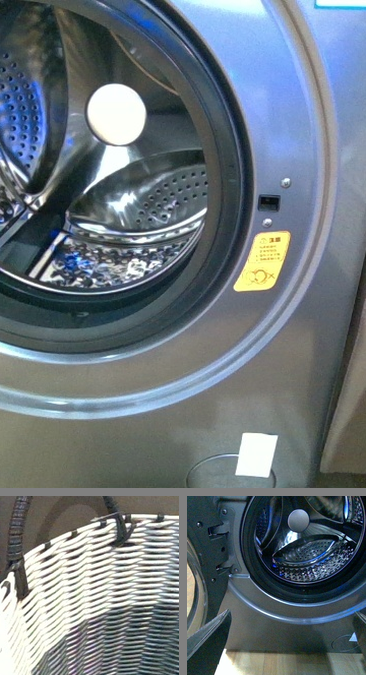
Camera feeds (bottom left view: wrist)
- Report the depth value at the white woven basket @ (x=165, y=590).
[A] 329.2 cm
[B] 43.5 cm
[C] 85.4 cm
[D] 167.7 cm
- B
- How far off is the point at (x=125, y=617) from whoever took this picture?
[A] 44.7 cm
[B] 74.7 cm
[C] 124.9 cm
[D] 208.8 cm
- A
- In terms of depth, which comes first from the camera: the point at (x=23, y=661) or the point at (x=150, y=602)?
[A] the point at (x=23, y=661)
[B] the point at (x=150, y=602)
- A
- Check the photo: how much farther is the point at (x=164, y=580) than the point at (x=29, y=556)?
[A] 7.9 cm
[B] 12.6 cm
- B
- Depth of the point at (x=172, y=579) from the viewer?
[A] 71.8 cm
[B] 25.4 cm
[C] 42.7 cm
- C
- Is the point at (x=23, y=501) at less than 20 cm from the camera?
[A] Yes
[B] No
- B
